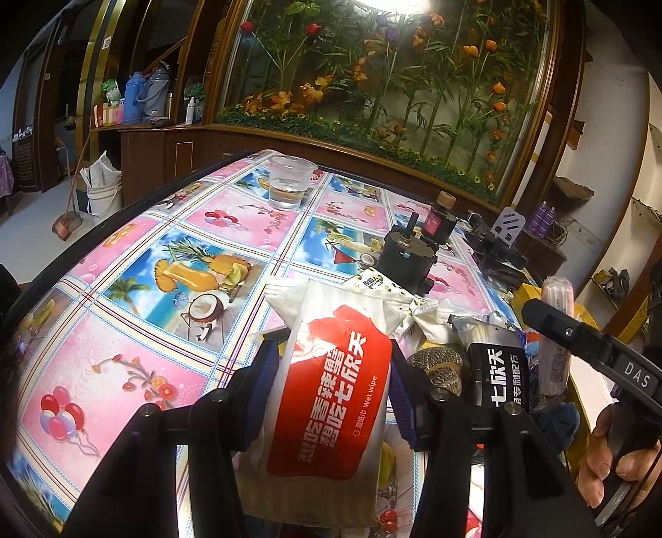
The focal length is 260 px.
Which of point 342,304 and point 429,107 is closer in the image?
point 342,304

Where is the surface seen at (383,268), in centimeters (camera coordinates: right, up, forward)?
(5.9, 1.1, 27.7)

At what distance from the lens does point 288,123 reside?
1.175m

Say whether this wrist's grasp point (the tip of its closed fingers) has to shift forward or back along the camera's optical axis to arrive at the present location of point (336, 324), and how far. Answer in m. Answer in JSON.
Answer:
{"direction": "back", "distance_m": 0.030}

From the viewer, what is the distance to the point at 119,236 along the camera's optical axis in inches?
8.58

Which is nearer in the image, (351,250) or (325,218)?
(351,250)

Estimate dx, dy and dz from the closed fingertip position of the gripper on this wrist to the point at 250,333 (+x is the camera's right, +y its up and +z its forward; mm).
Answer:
(-63, -9, 63)

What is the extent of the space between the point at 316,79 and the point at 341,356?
55.62 inches

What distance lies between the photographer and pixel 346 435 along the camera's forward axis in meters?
0.081

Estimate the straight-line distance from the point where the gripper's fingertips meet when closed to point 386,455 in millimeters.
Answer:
93

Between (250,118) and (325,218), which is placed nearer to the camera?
(325,218)

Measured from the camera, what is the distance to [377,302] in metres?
0.113

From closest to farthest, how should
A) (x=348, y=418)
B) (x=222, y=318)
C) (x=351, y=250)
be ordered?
1. (x=348, y=418)
2. (x=222, y=318)
3. (x=351, y=250)

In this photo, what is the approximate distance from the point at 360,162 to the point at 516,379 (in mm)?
1258

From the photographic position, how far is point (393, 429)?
0.512 ft

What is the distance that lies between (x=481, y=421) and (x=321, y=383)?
5.9cm

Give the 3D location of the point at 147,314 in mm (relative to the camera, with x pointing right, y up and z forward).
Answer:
(-150, -30, 169)

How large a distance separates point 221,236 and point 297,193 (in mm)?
146

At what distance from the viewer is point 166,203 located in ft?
0.954

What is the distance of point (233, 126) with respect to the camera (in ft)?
3.743

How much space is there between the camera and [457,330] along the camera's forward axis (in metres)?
0.192

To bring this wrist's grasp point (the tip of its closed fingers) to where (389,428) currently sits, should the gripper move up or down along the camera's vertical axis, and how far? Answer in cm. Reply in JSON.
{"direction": "down", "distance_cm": 7.3}

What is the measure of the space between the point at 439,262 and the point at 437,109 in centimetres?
121.0

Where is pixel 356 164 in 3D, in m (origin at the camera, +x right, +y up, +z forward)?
(0.135, 0.587, 1.208)

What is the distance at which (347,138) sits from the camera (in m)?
1.231

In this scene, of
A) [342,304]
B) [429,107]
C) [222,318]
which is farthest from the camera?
[429,107]

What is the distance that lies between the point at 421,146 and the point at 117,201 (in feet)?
6.515
